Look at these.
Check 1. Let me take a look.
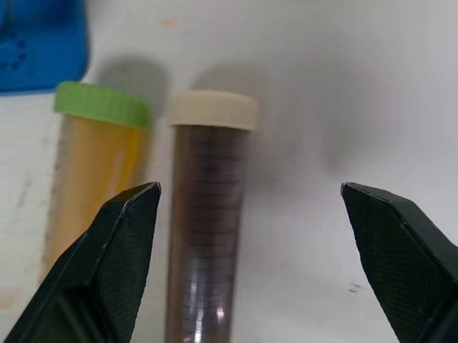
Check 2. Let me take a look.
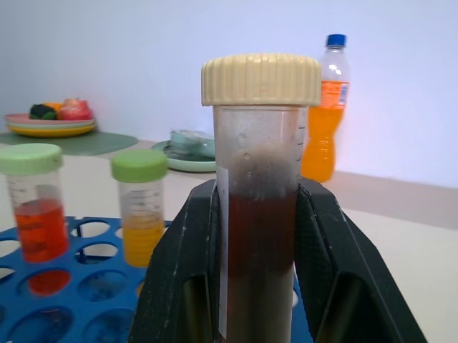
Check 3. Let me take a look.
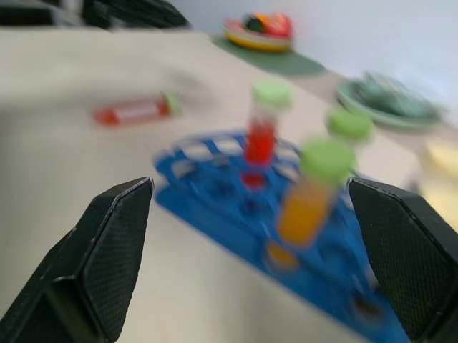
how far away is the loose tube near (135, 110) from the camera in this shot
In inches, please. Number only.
15.0
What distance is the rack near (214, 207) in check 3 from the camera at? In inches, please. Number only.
9.0
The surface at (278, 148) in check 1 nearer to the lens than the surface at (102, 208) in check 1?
no
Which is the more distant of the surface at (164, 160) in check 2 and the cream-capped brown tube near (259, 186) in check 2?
surface at (164, 160) in check 2
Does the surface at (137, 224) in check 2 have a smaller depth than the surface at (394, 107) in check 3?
yes
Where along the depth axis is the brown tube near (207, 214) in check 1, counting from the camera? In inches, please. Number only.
4.2
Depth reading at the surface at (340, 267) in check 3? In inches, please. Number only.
7.9
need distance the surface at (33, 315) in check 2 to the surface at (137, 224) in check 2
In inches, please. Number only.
2.7
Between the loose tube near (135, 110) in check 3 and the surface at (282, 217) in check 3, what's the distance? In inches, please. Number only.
10.4
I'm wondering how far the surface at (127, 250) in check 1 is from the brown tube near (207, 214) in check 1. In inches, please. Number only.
1.6
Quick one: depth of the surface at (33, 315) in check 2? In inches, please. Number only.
5.7
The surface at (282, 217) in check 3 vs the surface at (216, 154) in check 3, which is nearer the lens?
surface at (282, 217) in check 3
